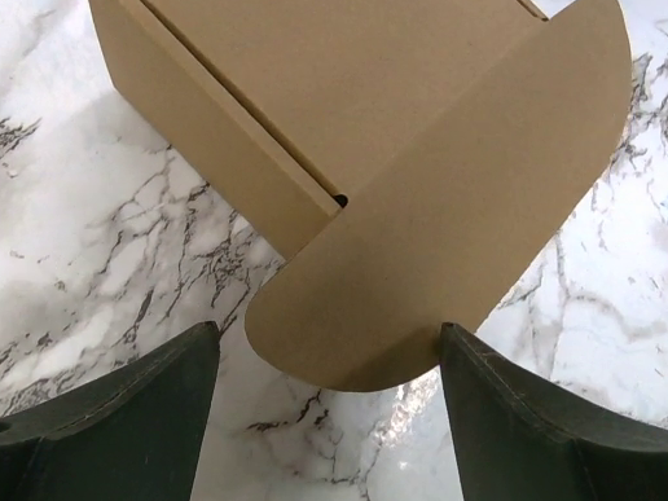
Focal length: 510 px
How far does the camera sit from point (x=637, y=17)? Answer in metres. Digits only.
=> 0.288
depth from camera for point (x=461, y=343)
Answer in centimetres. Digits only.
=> 12.4
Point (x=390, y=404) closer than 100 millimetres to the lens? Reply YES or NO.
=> NO
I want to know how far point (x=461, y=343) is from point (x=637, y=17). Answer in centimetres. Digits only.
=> 26.7
